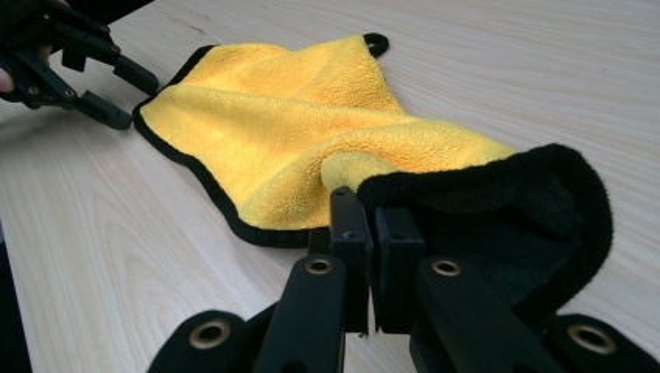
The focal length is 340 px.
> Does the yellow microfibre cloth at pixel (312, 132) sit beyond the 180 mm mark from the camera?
yes
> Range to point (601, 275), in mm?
about 158 mm
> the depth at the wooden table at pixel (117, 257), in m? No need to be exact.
about 0.23 m
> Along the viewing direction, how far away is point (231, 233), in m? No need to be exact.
about 0.22 m
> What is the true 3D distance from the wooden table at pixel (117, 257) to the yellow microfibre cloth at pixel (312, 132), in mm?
about 155 mm
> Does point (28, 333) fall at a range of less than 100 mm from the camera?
no
